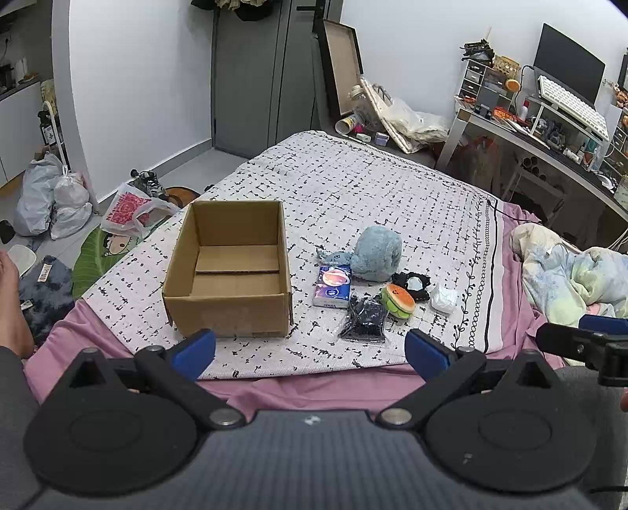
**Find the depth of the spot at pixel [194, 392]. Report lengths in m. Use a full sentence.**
The range from the camera to the spot at pixel [194, 392] is 0.067 metres.

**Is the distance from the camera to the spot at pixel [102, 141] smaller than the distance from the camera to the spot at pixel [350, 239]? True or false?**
false

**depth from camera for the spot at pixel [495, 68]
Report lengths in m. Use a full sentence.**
The distance between the lens and the spot at pixel [495, 68] is 0.776 metres.

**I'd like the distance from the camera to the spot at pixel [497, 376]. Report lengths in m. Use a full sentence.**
The spot at pixel [497, 376] has a depth from the camera of 0.076 metres.

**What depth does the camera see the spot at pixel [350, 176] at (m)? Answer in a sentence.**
The camera's distance to the spot at pixel [350, 176] comes out to 0.736 metres.

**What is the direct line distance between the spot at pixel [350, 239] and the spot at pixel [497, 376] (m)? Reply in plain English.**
Straight-line distance, the spot at pixel [350, 239] to the spot at pixel [497, 376]: 0.487 metres.

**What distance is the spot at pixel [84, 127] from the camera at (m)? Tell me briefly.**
The depth of the spot at pixel [84, 127] is 0.908 metres.

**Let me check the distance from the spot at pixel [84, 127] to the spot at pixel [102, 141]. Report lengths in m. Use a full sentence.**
The real-world distance between the spot at pixel [84, 127] and the spot at pixel [102, 141] is approximately 0.134 metres.

